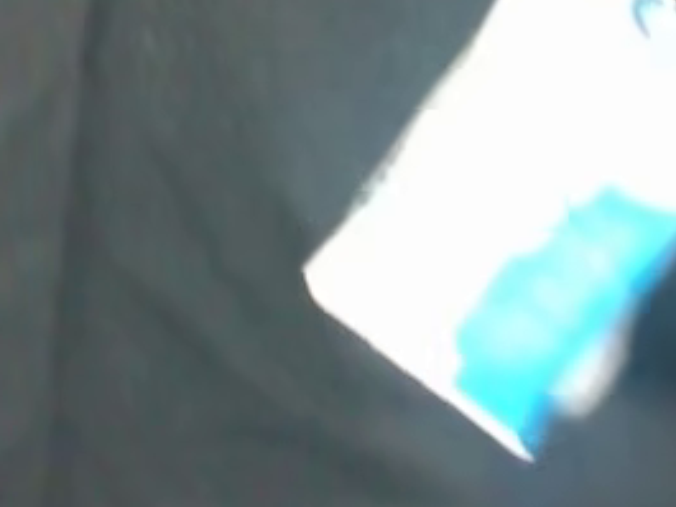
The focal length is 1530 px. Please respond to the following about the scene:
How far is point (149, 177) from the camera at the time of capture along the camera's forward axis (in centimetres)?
32.9

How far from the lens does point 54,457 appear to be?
0.335 m

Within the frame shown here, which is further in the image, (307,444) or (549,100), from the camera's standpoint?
(307,444)

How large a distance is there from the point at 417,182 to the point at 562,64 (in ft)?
0.089

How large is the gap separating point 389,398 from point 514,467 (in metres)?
0.030

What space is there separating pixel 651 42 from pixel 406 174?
4.0cm

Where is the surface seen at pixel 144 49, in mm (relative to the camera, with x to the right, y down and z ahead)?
(-41, -43, 327)

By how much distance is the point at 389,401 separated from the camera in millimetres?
326

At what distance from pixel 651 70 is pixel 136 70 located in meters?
0.142

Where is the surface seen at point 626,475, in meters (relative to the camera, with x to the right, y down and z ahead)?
(0.060, 0.046, 0.321)

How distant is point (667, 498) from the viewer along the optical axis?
0.321 m

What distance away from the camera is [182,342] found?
13.01 inches

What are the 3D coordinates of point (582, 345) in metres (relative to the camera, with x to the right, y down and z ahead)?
(0.035, 0.013, 0.220)

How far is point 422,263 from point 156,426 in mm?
126

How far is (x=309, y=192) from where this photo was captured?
1.067ft

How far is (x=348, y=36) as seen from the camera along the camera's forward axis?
0.322 m

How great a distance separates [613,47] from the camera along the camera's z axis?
0.218 meters

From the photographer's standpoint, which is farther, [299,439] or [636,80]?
[299,439]

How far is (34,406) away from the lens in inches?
13.20

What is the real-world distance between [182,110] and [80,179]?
27 mm
